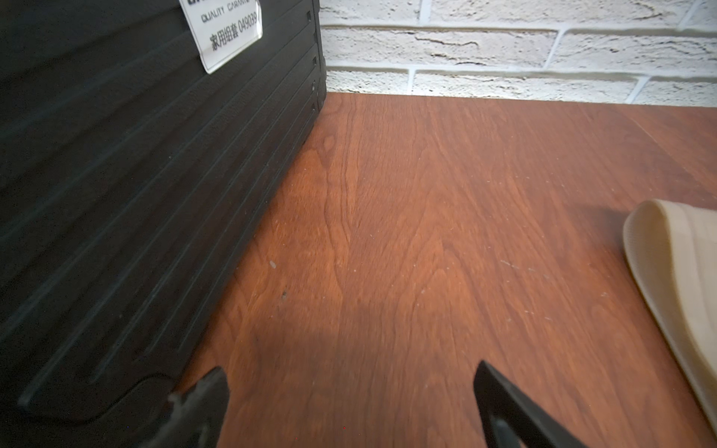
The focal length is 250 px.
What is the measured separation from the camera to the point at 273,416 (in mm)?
134

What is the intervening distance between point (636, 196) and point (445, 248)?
0.194m

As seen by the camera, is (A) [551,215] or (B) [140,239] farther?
(A) [551,215]

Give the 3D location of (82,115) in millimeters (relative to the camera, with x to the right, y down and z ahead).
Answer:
(-84, -34, 78)

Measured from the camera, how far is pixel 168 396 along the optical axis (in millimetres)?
130

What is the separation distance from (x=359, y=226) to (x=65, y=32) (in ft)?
0.572

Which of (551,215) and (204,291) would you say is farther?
(551,215)

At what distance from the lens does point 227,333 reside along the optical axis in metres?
0.160

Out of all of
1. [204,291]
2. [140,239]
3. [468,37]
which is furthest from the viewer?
[468,37]

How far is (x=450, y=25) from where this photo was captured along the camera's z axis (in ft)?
1.077

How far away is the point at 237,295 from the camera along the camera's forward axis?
0.176 m

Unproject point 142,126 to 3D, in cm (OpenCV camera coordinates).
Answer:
(-8.1, -3.8, 9.7)

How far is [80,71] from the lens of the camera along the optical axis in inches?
3.01

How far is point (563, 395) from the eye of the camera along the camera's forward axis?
0.138 metres

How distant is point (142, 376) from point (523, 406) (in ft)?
0.480

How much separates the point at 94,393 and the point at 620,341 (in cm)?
26.6

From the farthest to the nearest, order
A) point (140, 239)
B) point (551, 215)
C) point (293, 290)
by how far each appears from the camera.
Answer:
point (551, 215)
point (293, 290)
point (140, 239)

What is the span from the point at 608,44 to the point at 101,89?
511 millimetres

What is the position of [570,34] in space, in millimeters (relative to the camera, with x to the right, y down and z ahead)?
(278, -235, 320)

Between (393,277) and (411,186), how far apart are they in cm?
9.9

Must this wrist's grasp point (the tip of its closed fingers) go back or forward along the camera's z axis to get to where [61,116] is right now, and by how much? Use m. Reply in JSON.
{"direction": "back", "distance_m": 0.022}

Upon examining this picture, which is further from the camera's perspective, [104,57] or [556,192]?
[556,192]

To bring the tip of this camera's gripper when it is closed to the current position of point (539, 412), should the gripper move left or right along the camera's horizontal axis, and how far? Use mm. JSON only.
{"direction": "right", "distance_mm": 52}

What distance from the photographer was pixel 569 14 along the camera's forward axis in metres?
0.306

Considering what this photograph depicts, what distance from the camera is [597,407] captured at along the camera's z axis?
0.440ft

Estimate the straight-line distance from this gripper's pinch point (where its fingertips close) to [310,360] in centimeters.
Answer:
6.4

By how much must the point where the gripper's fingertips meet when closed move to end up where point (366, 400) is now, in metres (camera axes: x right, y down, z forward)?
(0.008, 0.037, 0.042)
